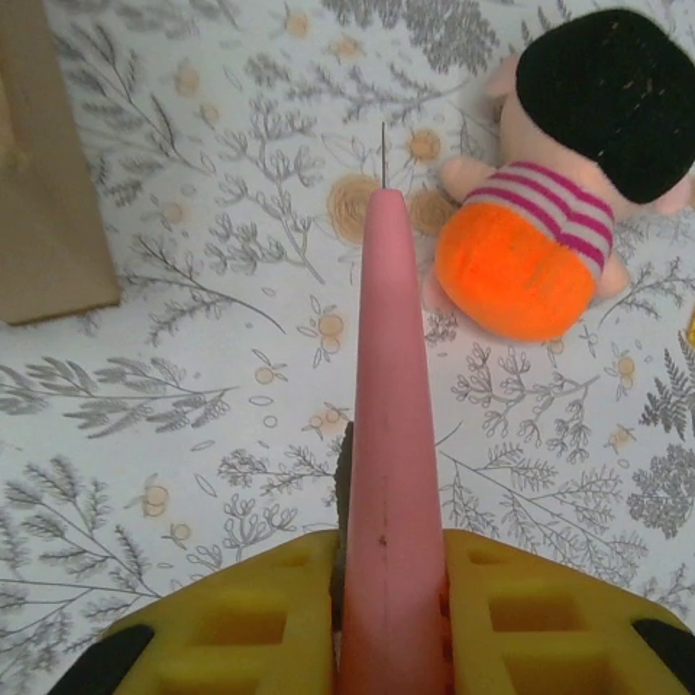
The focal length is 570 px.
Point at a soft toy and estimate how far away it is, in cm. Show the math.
Position in the image: (604, 116)
Opposite edges: (464, 311), (665, 34)
Size in pixels = √((665 - 464)² + (311 - 34)²) = 342 px
True size ≈ 16.5 cm
Distance = focal length · true size / size in pixels = 570 · 16.5 / 342 = 27.5 cm
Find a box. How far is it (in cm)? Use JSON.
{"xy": [22, 281], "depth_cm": 18.6}
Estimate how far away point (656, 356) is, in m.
0.37
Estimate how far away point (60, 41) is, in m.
0.26
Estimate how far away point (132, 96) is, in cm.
26.9
